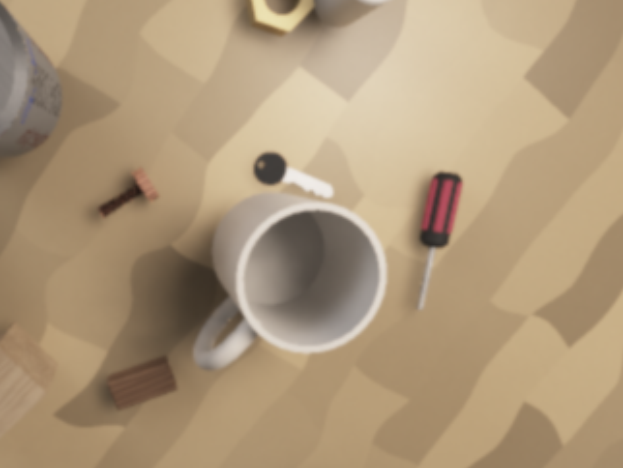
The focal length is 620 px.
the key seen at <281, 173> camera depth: 14.5 inches
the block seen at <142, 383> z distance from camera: 13.7 inches
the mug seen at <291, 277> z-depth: 14.8 inches
